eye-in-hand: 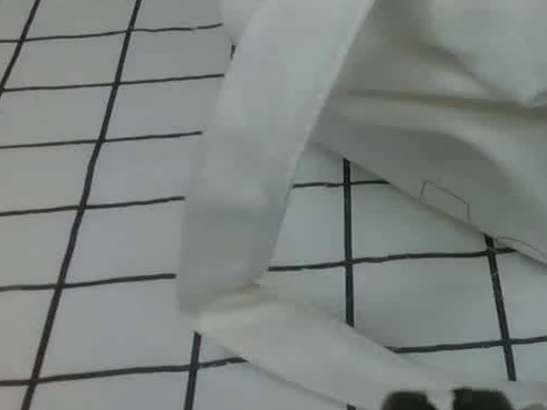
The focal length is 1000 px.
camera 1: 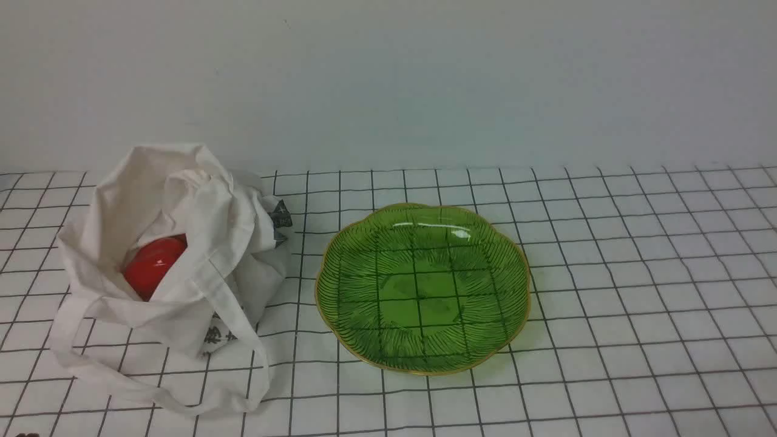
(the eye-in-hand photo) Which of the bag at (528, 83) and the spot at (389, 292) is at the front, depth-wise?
The bag at (528, 83)
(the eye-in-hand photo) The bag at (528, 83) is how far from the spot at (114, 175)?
0.181 meters
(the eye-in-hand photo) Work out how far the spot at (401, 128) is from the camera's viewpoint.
0.288 meters
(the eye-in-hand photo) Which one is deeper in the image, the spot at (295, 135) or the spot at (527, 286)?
The spot at (527, 286)
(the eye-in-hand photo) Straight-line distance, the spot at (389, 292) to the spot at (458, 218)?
0.032 meters
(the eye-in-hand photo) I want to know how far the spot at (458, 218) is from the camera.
0.313 meters
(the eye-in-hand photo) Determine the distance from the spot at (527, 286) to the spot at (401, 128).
0.067 meters
